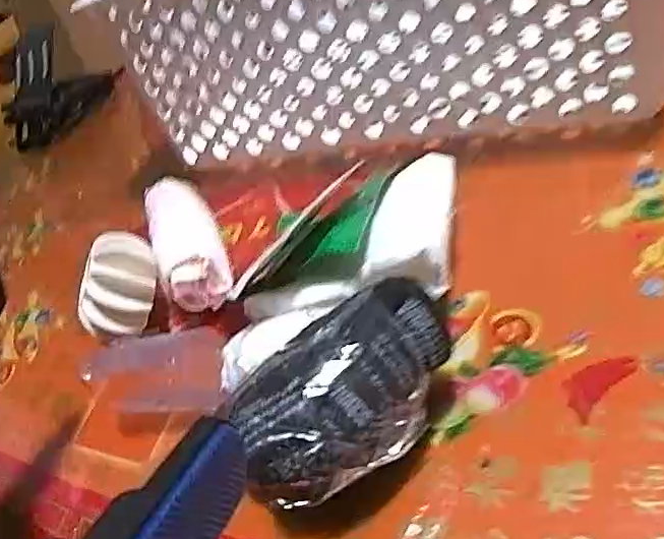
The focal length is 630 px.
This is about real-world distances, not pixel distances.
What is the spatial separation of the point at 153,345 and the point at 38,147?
0.44 m

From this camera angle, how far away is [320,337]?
169 mm

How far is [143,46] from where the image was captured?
0.30m

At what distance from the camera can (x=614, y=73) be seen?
227 millimetres

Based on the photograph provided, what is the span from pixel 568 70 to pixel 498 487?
0.552 feet

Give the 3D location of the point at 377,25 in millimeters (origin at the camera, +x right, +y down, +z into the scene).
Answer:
(15, -99, 243)

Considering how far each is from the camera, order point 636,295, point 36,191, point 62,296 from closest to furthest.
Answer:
point 636,295 < point 62,296 < point 36,191

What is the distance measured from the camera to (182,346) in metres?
0.21

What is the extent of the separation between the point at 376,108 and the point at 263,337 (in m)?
0.13

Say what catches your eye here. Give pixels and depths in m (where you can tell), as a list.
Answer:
- clear plastic case (148, 371)
- pink rolled cloth (188, 238): 0.256 m
- white perforated basket (401, 20): 0.239 m

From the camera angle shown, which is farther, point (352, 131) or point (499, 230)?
point (352, 131)

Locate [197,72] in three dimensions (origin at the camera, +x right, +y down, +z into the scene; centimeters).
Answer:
(-7.0, -9.4, 29.5)

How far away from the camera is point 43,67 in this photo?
21.08 inches

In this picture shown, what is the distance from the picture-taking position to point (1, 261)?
15.79 inches

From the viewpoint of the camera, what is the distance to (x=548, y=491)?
6.06 inches

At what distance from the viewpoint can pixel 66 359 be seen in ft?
0.94

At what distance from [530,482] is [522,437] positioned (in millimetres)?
15

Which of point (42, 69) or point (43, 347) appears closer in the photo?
point (43, 347)
